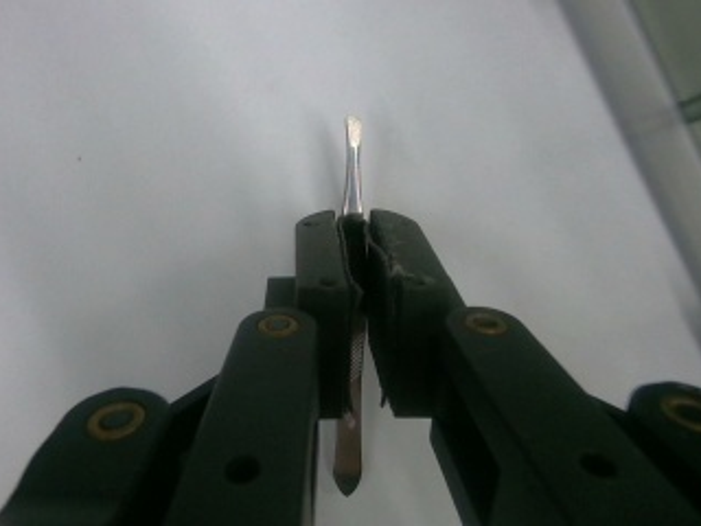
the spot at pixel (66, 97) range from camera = 0.110 meters
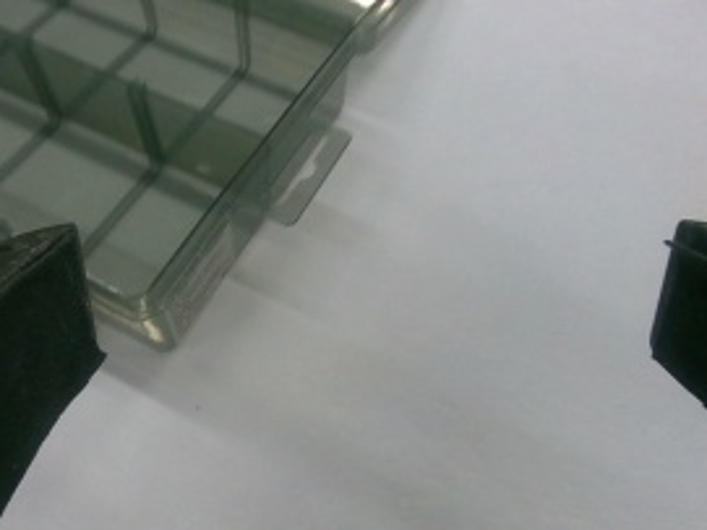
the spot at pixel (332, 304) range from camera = 0.193 meters
